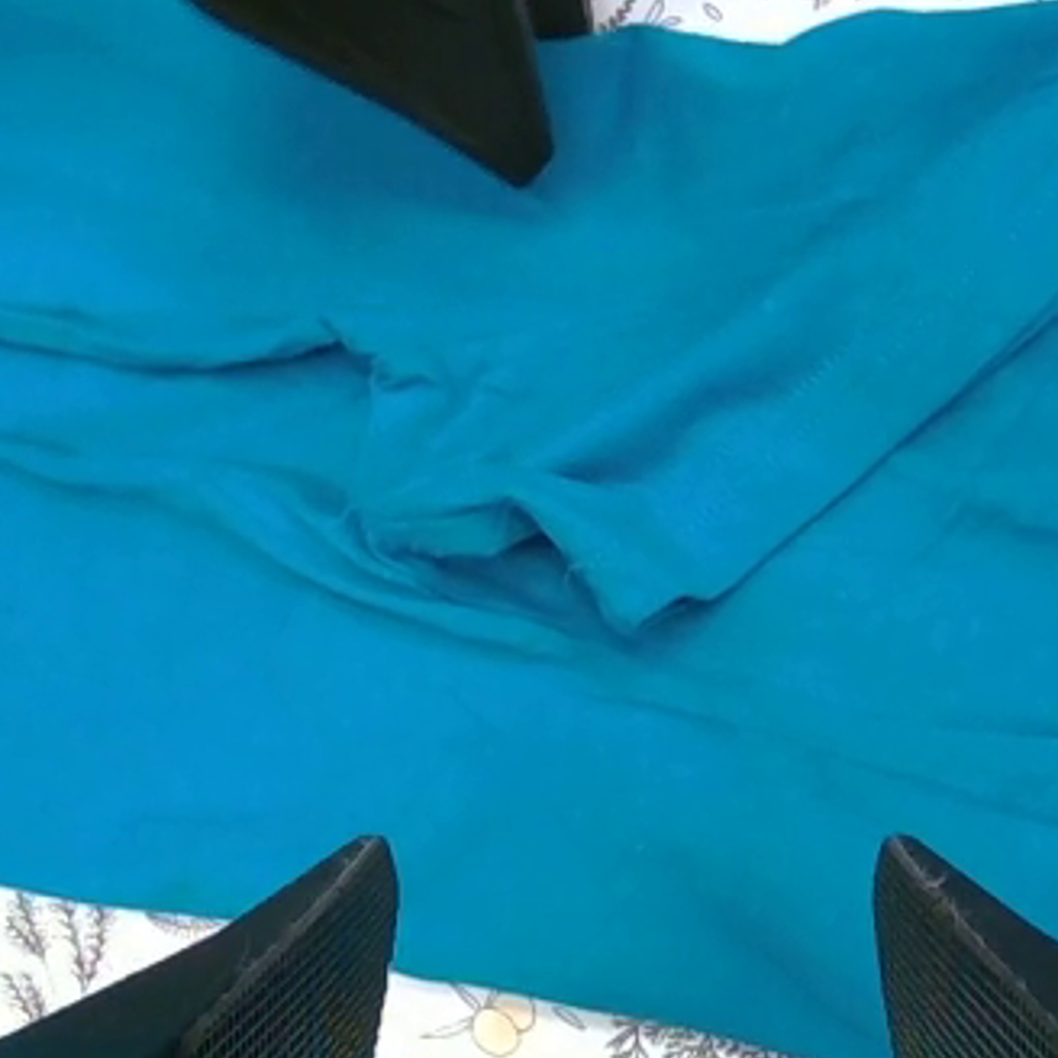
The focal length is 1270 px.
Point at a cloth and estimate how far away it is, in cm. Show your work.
Location: (853, 585)
Edges: (641, 33), (641, 1014)
Size in pixels = 1014 - 33 = 981 px
Real size: about 21.4 cm
Distance = focal length * real size / size in pixels = 1270 * 21.4 / 981 = 27.7 cm
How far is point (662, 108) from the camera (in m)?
0.279
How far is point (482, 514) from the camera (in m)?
0.256
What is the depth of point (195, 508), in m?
0.285
